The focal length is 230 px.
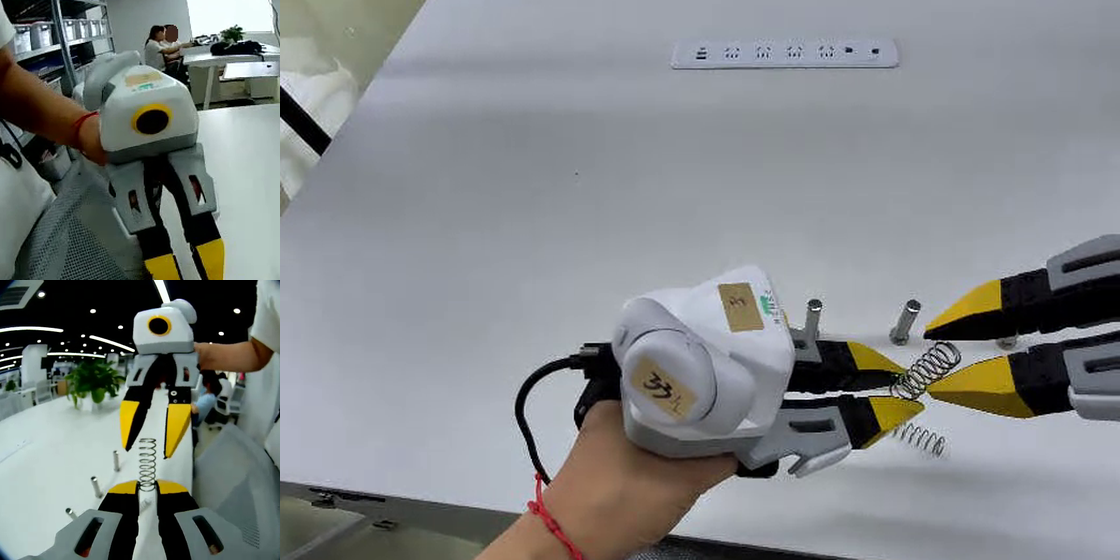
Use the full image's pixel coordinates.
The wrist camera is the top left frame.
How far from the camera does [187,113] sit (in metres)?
0.16

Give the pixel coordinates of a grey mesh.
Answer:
[64, 279]

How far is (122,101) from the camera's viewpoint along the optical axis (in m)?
0.15

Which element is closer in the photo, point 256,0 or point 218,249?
point 218,249

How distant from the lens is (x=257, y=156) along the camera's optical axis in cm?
46.1

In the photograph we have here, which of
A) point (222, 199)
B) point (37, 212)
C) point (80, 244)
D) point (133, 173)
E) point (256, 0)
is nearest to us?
point (133, 173)

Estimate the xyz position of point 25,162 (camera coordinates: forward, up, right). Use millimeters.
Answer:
(273, -22, -155)

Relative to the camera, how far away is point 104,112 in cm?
16.2

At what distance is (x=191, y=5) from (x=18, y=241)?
4.68m

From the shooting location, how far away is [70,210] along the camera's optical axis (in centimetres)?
29.0

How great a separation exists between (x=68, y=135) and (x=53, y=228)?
0.12 metres

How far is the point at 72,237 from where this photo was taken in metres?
0.27

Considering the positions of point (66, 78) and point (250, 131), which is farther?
point (66, 78)

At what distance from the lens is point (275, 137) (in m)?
0.51

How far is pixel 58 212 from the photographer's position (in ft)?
0.90

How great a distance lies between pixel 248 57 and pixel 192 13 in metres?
2.68

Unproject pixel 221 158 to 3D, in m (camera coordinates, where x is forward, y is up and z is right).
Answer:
(0.495, -0.040, 0.186)
